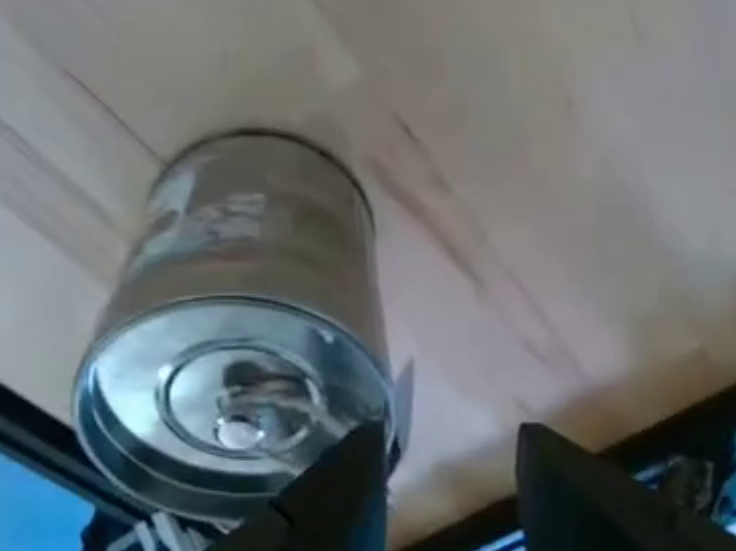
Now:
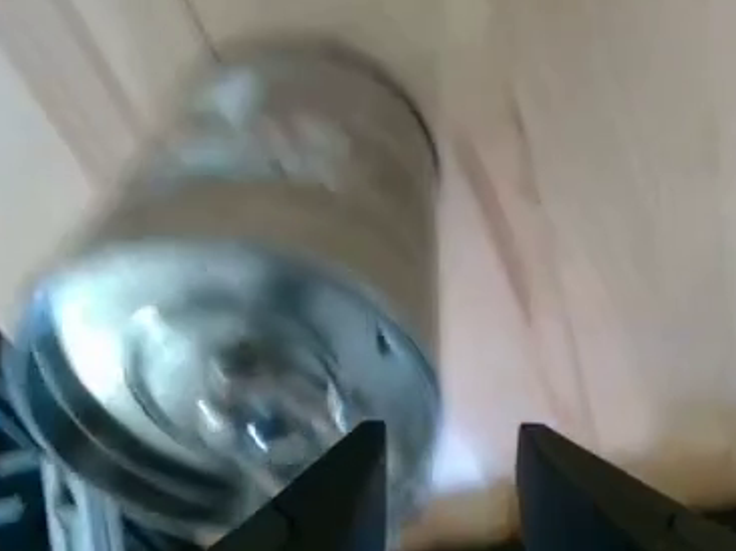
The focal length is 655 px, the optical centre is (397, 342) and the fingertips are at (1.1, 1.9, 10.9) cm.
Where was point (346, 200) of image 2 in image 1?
[274, 242]
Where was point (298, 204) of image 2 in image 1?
[239, 257]
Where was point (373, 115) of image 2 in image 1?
[282, 171]
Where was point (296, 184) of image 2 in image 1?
[229, 243]
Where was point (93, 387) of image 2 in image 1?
[138, 431]
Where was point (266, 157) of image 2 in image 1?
[204, 230]
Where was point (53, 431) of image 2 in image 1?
[123, 474]
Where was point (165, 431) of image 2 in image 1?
[202, 445]
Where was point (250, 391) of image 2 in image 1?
[252, 404]
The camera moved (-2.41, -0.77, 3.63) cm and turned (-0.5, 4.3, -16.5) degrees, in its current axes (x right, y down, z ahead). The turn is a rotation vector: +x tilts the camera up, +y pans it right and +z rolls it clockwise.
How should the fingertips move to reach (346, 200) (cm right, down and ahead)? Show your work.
Match in image 1: (274, 242)
Lens distortion: small
Corrected for the turn = (274, 242) rotated by (0.5, -4.3, 16.5) degrees = (258, 196)
Shift in x = 258 - 346 = -88 px
Pixels from centre = 258 - 397 = -139 px
Depth = (focal length · move right - pixels from centre · move ahead) / shift = (655 · (-2.41) - (-139) · 3.63) / (-88) = (-1578.55 - (-504.57)) / (-88) = -1073.98 / (-88) = 12.2 cm
Right of the camera = (x - centre x) · depth / focal length = (346 - 397) · 12.2 / 655 = -0.9 cm
Down from the camera = (y - centre y) · depth / focal length = (200 - 342) · 12.2 / 655 = -2.6 cm
From the fingertips = (right, down, depth) - fingertips = (-0.9, -2.6, 12.2) - (1.1, 1.9, 10.9) = (-2.0, -4.5, 1.3) cm
Between the fingers? no
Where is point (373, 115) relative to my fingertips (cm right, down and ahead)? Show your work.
Match in image 1: (282, 171)
Lens distortion: small
Corrected for the turn = (282, 171) rotated by (0.5, -4.3, 16.5) degrees = (286, 130)
Shift in x = 286 - 373 = -87 px
Pixels from centre = 286 - 397 = -111 px
Depth = (focal length · move right - pixels from centre · move ahead) / shift = (655 · (-2.41) - (-111) · 3.63) / (-87) = (-1578.55 - (-402.93)) / (-87) = -1175.62 / (-87) = 13.5 cm
Right of the camera = (x - centre x) · depth / focal length = (373 - 397) · 13.5 / 655 = -0.5 cm
Down from the camera = (y - centre y) · depth / focal length = (115 - 342) · 13.5 / 655 = -4.7 cm
From the fingertips = (right, down, depth) - fingertips = (-0.5, -4.7, 13.5) - (1.1, 1.9, 10.9) = (-1.6, -6.6, 2.6) cm
Between the fingers? no
